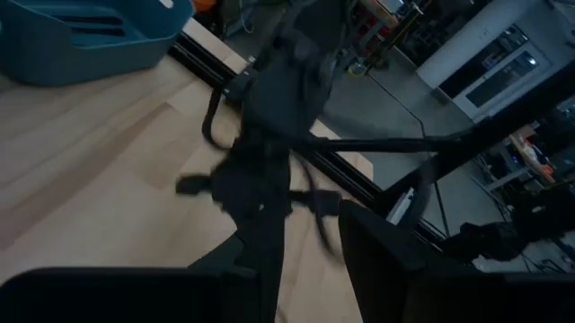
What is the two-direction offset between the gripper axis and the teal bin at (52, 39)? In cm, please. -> Left by 26.8 cm, up by 7.7 cm.
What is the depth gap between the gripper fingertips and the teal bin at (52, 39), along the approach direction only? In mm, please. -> 242 mm.
